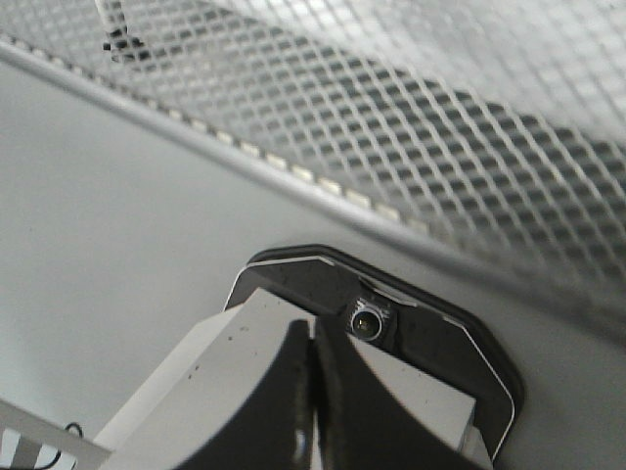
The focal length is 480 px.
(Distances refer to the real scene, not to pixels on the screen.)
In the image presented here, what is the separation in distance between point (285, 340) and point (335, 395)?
0.86 inches

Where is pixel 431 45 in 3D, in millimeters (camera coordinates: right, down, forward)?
(48, -70, 191)

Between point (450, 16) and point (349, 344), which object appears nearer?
point (349, 344)

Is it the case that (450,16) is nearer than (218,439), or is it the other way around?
(218,439)

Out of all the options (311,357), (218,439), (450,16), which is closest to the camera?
(218,439)

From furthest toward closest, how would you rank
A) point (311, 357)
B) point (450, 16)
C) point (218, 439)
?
point (450, 16) > point (311, 357) > point (218, 439)

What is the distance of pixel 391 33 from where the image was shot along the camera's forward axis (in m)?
0.202

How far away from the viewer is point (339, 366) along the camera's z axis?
88 millimetres

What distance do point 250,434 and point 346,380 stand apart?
0.069ft

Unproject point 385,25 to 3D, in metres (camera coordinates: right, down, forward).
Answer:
(0.032, -0.083, 0.202)

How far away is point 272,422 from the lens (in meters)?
0.072

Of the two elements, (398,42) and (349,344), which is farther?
(398,42)

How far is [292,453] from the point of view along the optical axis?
64mm

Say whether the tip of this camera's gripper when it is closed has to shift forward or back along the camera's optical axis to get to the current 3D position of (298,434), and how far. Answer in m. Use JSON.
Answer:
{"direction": "back", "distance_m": 0.048}

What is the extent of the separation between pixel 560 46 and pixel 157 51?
170mm

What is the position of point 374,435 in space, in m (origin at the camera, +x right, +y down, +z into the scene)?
(0.009, 0.030, 0.068)

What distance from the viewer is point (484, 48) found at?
0.595ft

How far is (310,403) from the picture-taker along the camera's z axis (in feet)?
0.271

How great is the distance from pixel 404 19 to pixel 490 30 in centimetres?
3.5

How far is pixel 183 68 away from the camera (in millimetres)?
226

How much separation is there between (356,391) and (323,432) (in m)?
0.018

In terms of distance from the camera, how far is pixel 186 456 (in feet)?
0.780

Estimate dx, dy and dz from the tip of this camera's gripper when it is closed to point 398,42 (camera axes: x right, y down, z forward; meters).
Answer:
(0.034, -0.107, 0.084)

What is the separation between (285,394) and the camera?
80 millimetres

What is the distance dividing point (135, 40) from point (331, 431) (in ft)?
0.706

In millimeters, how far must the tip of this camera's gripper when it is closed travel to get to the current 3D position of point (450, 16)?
140
